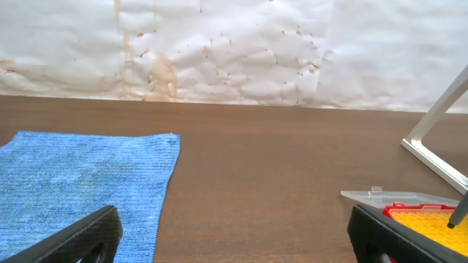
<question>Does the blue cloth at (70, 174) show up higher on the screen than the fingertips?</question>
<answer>Yes.</answer>
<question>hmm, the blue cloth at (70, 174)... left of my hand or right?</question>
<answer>left</answer>
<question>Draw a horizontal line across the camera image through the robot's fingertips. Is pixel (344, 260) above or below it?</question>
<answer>Pixel (344, 260) appears below the robot's fingertips in the camera image.</answer>
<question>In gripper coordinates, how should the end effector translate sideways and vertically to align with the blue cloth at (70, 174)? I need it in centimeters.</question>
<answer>The gripper should go 25.1 cm left and 13.9 cm down.</answer>
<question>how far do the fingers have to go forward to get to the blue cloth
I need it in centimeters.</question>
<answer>20.0 cm or so.</answer>
